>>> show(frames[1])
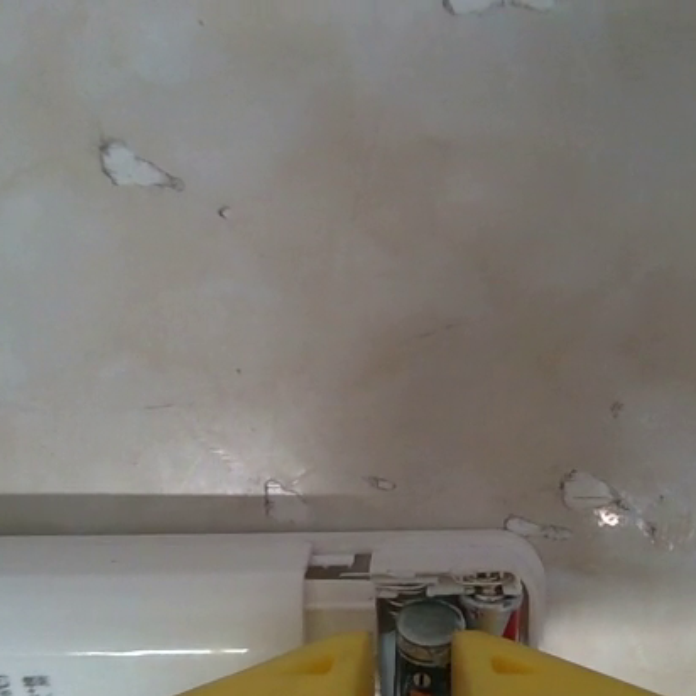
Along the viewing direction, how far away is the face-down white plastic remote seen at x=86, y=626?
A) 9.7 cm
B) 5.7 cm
A)
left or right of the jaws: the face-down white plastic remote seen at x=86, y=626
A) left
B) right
A)
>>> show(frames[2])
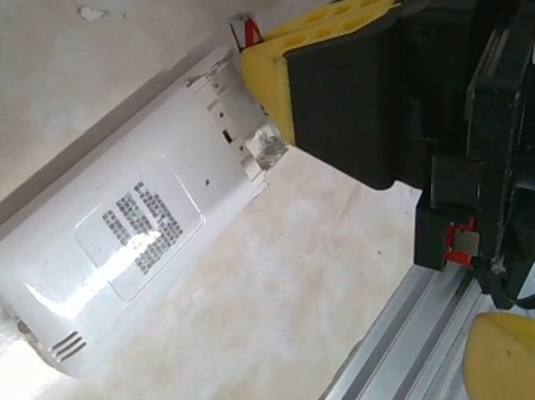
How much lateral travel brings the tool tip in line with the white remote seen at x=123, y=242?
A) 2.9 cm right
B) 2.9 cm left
B)
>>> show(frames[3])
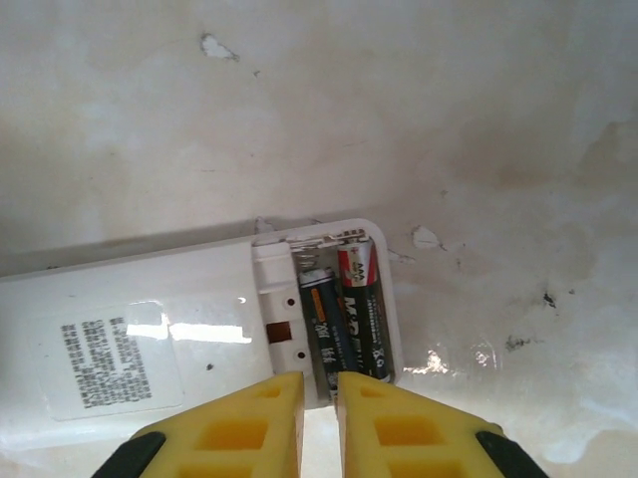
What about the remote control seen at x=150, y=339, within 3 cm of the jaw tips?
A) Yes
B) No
B)
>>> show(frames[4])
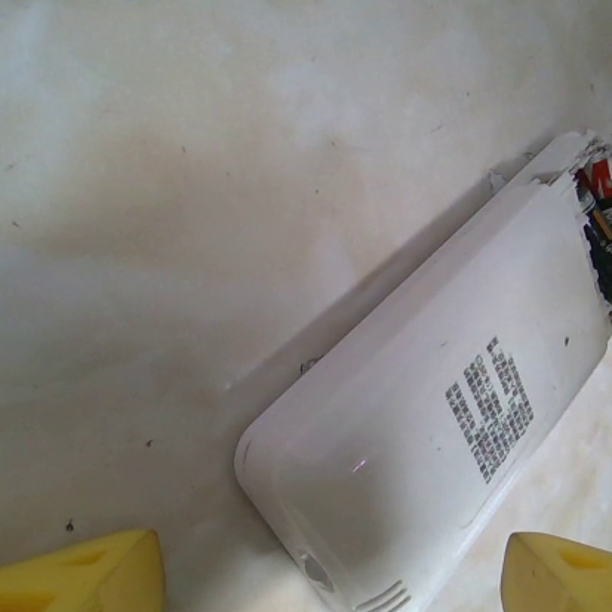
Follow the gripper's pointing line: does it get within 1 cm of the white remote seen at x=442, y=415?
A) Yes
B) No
B)
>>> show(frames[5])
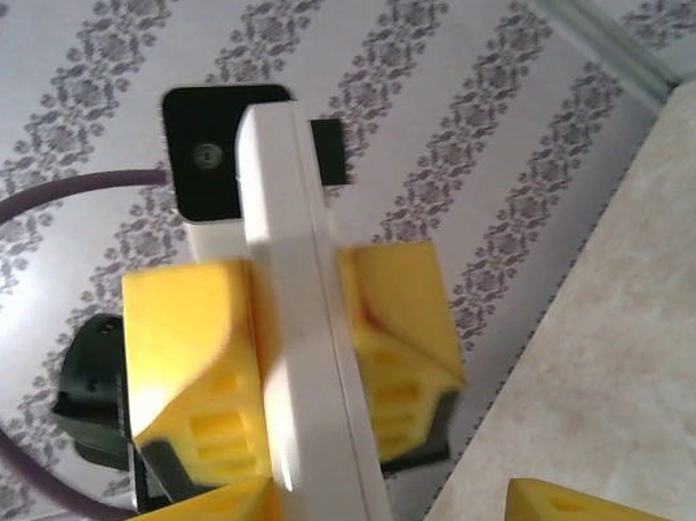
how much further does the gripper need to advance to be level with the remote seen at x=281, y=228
2.6 cm
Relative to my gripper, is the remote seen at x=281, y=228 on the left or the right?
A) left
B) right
A)
